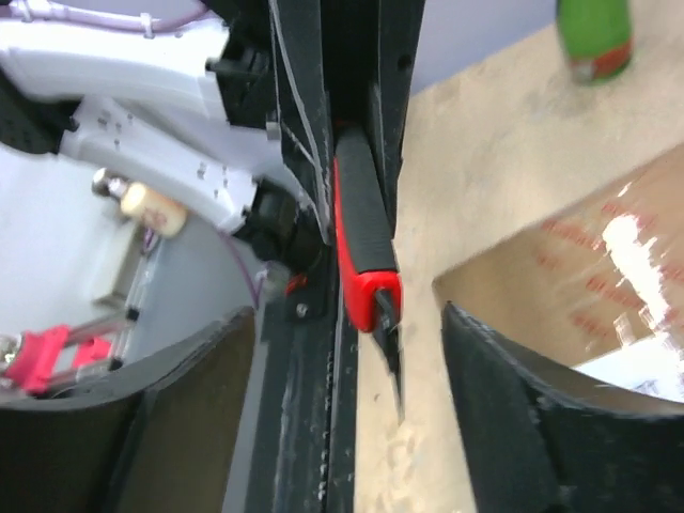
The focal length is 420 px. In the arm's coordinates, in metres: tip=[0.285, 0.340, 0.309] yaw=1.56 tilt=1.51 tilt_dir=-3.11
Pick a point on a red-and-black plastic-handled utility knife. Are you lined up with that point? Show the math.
Red-and-black plastic-handled utility knife: pixel (369, 269)
Spot straight below the gripper: (548, 452)
Offset right in the picture ≈ 0.023 m (measured parallel to the ground, though from here the point appears left of the landing spot)
Offset up in the picture ≈ -0.003 m
Picture right, in the arm's axes = (cos(yaw), sin(yaw)) = (cos(1.56), sin(1.56)) = (0.011, 1.000)
Picture up, in the arm's axes = (-sin(yaw), cos(yaw)) = (-1.000, 0.011)
Move = offset right × picture right + offset up × picture up = 0.023 × (0.011, 1.000) + (-0.003) × (-1.000, 0.011) = (0.003, 0.023) m
New position = tip + move = (0.285, 0.340) + (0.003, 0.023) = (0.288, 0.363) m
Distance to move = √(0.003² + 0.023²) = 0.023 m
Lined up (within 0.02 m)? 0.023 ≥ 0.02, so no
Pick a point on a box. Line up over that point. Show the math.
Box: pixel (583, 288)
Spot straight below the gripper: (548, 452)
Offset right in the picture ≈ 0.071 m
Offset up in the picture ≈ 0.035 m
Picture right, in the arm's axes = (cos(yaw), sin(yaw)) = (cos(1.56), sin(1.56)) = (0.011, 1.000)
Picture up, in the arm's axes = (-sin(yaw), cos(yaw)) = (-1.000, 0.011)
Move = offset right × picture right + offset up × picture up = 0.071 × (0.011, 1.000) + 0.035 × (-1.000, 0.011) = (-0.034, 0.071) m
New position = tip + move = (0.285, 0.340) + (-0.034, 0.071) = (0.251, 0.411) m
Distance to move = √((-0.034)² + 0.071²) = 0.079 m
Lined up to begin with (within 0.02 m)? 0.079 ≥ 0.02, so no
